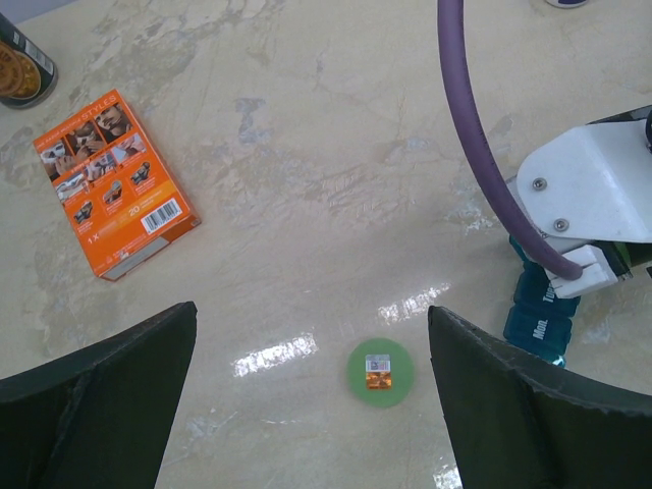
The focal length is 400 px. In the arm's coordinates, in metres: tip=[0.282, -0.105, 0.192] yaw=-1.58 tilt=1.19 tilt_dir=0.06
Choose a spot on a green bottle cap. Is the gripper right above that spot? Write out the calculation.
Green bottle cap: at (381, 367)
Where the gripper would land: (354, 352)
Error right in the image ≈ 0.019 m
Error up in the image ≈ -0.012 m
Image right, in the arm's axes = (cos(yaw), sin(yaw)) = (cos(-1.58), sin(-1.58)) = (-0.009, -1.000)
Image up, in the arm's axes = (-sin(yaw), cos(yaw)) = (1.000, -0.009)
Move = error right · image right + error up · image up = 0.019 · (-0.009, -1.000) + (-0.012) · (1.000, -0.009) = (-0.012, -0.019) m
New position = tip + move = (0.282, -0.105) + (-0.012, -0.019) = (0.270, -0.124) m
Distance to move = √((-0.012)² + (-0.019)²) = 0.022 m
Lined up (within 0.02 m)? 0.022 ≥ 0.02, so no
